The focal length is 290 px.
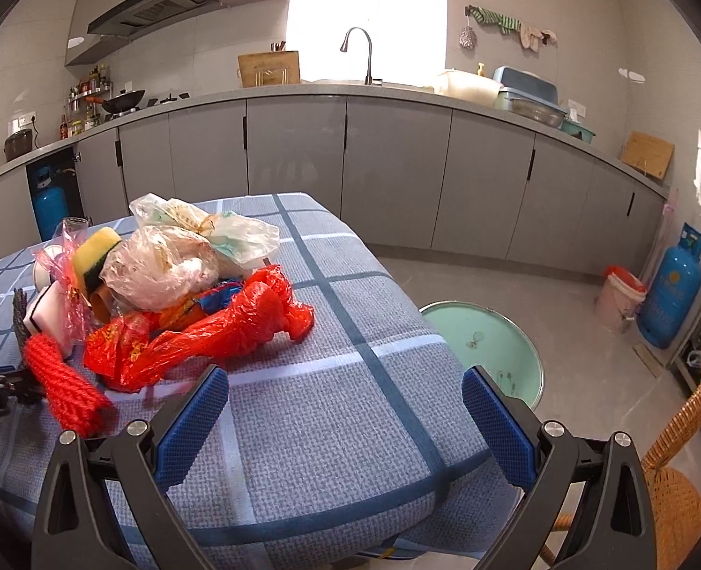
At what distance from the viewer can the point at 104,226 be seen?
0.395 metres

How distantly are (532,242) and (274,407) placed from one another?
1.463 meters

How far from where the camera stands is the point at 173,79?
1.304m

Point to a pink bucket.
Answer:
(619, 303)

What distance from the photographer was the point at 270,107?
99.2 cm

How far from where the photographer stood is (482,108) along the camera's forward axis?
3.015 feet

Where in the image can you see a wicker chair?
(671, 485)

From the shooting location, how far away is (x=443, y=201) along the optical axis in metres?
1.175

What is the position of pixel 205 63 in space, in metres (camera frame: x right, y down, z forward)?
(-0.918, -1.419, 1.266)

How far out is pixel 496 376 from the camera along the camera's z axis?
0.435m

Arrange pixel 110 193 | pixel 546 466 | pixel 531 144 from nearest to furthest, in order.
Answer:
pixel 546 466
pixel 531 144
pixel 110 193

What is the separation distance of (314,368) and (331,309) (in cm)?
6.9

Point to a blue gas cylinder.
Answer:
[671, 298]

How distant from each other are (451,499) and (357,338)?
13.7 cm

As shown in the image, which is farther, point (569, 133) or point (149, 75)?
point (149, 75)

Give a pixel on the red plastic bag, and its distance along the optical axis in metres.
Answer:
(231,326), 0.170 metres

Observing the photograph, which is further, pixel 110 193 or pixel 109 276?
pixel 110 193

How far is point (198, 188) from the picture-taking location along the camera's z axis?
1199mm

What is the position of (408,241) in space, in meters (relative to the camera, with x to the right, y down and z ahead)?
(0.265, -0.200, 1.296)

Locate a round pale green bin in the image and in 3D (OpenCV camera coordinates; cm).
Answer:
(483, 344), at (22.7, 10.1, 44.8)

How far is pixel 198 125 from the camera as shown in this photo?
102.9 centimetres

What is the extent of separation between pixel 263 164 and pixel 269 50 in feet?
2.889
